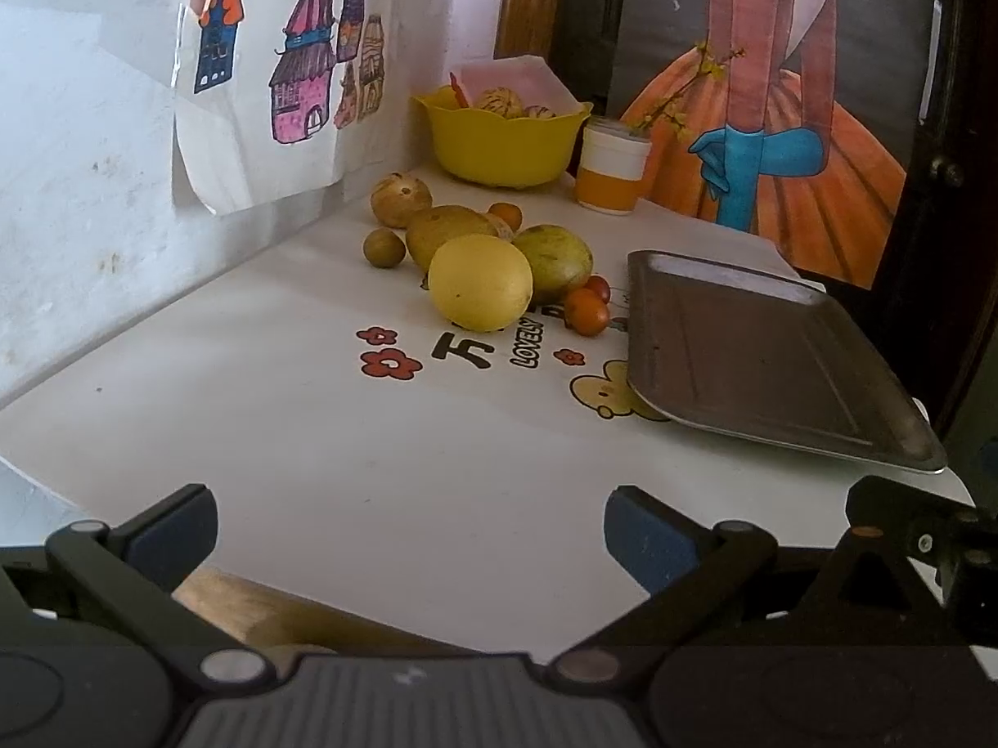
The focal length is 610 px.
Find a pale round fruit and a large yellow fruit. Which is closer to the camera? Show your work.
Pale round fruit: at (398, 198), depth ≈ 49.8 cm
Large yellow fruit: at (480, 279), depth ≈ 32.9 cm
Compare the depths: 32.9 < 49.8
Closer to the camera: large yellow fruit
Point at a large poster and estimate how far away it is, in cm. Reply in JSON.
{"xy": [771, 58], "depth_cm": 81.6}
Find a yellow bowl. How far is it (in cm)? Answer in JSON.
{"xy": [480, 146], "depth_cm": 65.1}
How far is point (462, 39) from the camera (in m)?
0.78
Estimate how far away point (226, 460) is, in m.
0.22
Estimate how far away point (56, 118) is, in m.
0.22
